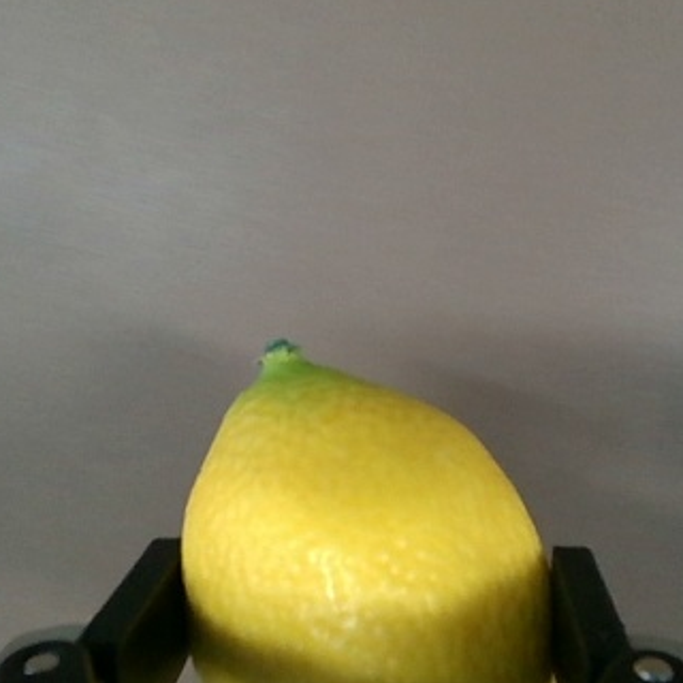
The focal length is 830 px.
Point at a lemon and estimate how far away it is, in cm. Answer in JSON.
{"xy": [366, 568], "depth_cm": 12.8}
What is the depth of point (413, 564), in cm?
12.9
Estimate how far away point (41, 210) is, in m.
0.234
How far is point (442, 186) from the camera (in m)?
0.241
